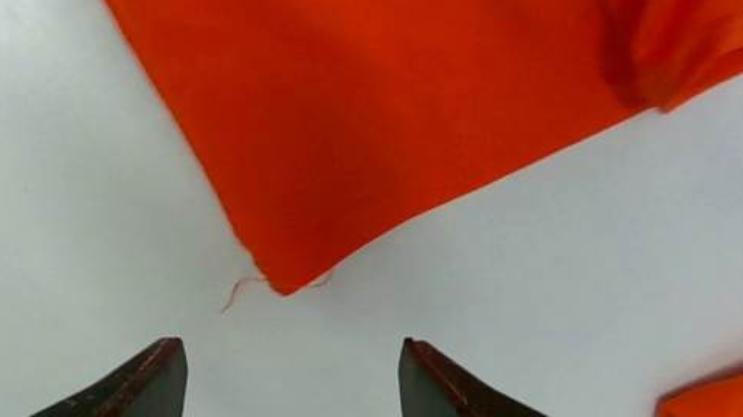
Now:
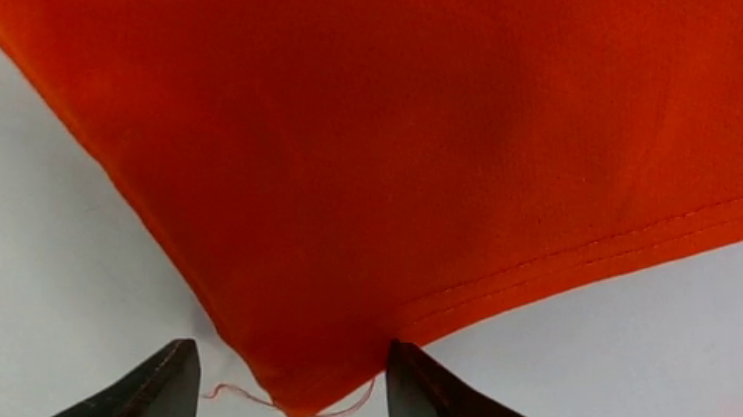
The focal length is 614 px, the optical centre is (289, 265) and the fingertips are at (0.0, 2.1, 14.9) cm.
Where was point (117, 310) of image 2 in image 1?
[170, 221]
